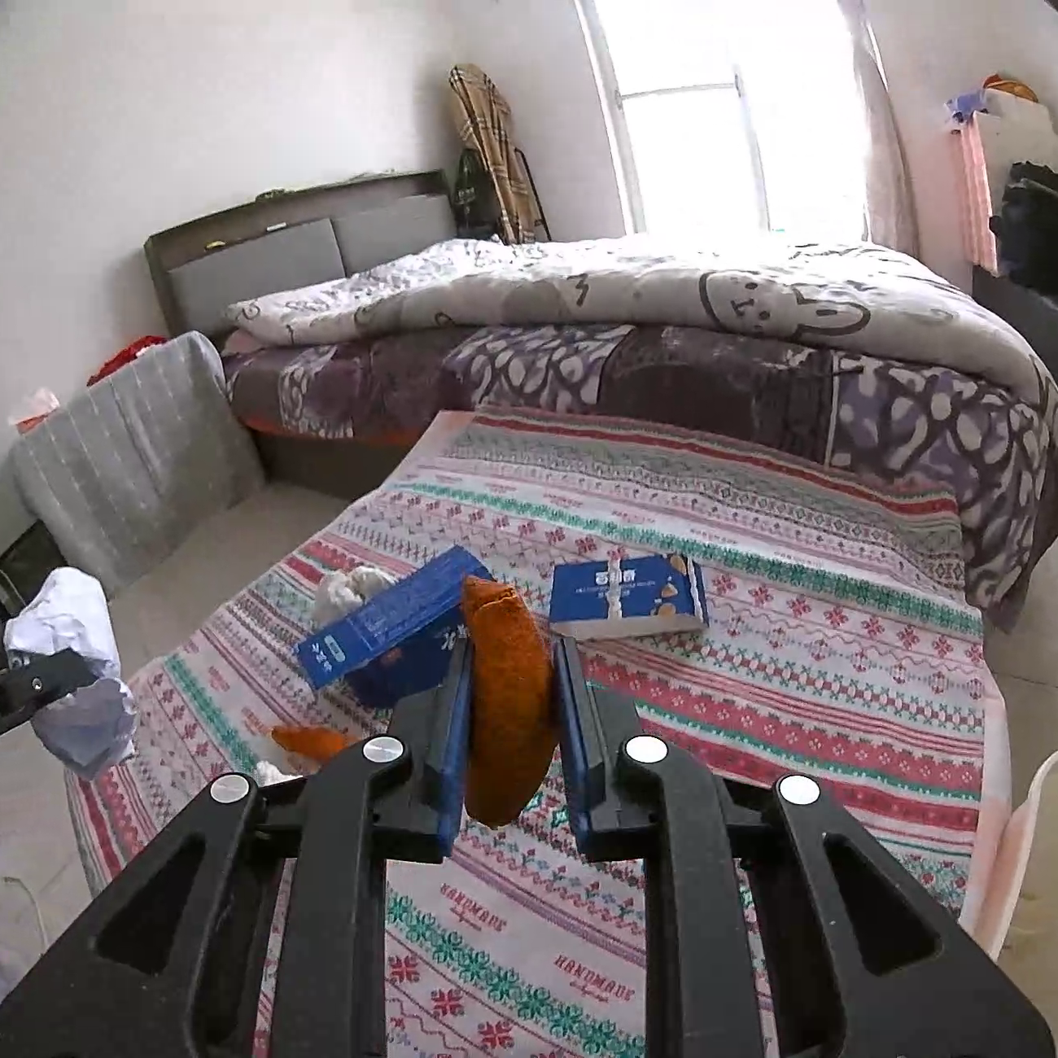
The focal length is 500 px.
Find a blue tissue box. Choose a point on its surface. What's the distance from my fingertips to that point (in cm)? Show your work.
Where the fingertips would meet: pixel (522, 670), depth ≈ 12.9 cm
Blue tissue box: pixel (655, 592), depth ≈ 32.1 cm
Forward = object depth - fingertip depth = 32.1 - 12.9 = 19.2 cm
Right of the fingertips ≈ 8.9 cm
Down from the fingertips ≈ 0.4 cm
Total distance = √(forward² + right² + down²) = √(19.2² + 8.9² + 0.4²) = 21.2 cm
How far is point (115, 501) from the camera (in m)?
0.999
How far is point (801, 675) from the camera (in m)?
0.263
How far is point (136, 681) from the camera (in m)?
0.368
